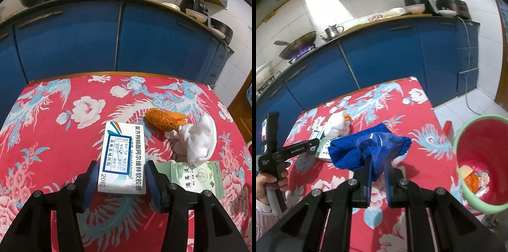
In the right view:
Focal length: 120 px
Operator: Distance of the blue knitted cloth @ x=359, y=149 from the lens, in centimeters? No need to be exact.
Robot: Approximately 12 cm.
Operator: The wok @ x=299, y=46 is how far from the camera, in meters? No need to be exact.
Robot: Approximately 0.50 m.
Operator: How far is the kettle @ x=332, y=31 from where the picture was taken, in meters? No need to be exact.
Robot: Approximately 0.67 m.
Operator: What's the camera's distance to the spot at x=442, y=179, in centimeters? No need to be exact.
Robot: Approximately 16 cm.
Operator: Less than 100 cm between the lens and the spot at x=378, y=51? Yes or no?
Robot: Yes.
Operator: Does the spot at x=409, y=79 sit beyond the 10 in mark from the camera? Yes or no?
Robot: Yes.
